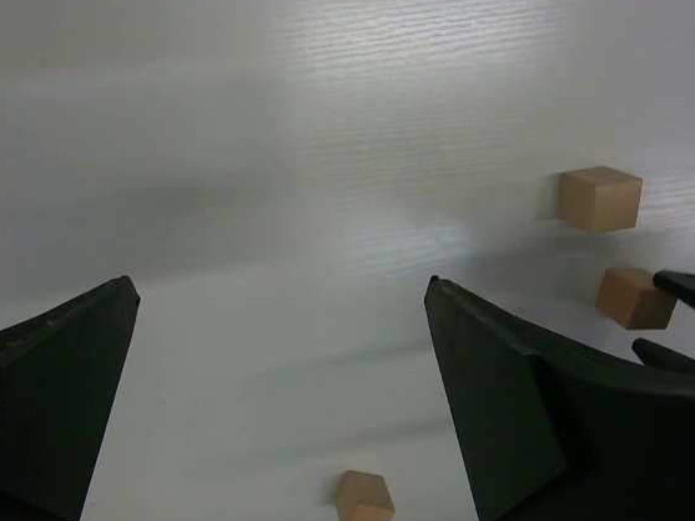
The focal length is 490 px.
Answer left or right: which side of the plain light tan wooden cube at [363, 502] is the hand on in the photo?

left

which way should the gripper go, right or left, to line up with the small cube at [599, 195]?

right

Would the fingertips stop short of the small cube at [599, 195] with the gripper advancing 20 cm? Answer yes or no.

no

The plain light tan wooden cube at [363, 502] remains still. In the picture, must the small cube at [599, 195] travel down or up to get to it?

down

